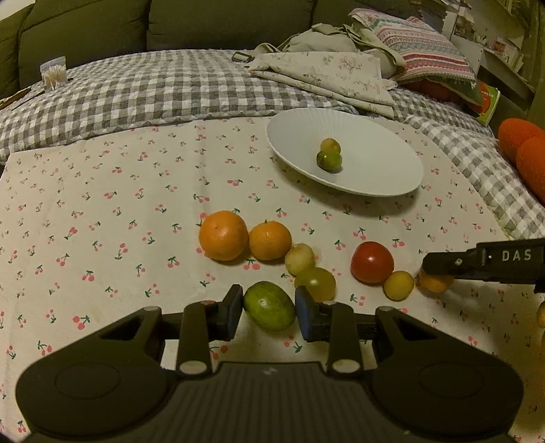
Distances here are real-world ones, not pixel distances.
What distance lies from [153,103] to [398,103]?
19.72 inches

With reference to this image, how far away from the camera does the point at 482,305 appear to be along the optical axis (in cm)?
20.2

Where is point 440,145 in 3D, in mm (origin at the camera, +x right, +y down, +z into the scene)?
(310, -142, 392)

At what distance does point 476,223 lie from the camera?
0.926 ft

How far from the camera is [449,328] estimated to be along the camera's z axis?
0.18 meters

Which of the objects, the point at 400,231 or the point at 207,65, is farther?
the point at 207,65

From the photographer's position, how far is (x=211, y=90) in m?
0.39

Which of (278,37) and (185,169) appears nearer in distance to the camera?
(185,169)

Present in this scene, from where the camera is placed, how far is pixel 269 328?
5.52 inches

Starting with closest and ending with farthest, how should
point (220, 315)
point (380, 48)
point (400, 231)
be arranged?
point (220, 315)
point (400, 231)
point (380, 48)

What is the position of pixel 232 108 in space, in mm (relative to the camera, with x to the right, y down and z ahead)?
(-65, -184, 393)

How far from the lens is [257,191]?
284 mm

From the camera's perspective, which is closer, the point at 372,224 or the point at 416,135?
the point at 372,224

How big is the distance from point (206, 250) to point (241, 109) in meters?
0.28

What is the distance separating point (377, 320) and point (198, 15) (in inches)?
37.79

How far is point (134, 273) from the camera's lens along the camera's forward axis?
0.645ft

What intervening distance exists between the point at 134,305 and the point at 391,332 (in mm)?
184

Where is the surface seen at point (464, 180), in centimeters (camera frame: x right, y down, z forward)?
(30.8, -6.8, 32.9)

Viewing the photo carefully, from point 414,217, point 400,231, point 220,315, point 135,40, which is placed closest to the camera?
point 220,315

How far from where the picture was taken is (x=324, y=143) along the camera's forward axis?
340 millimetres

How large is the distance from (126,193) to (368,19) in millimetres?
799

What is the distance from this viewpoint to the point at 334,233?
0.25m

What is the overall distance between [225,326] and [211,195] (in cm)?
19.7
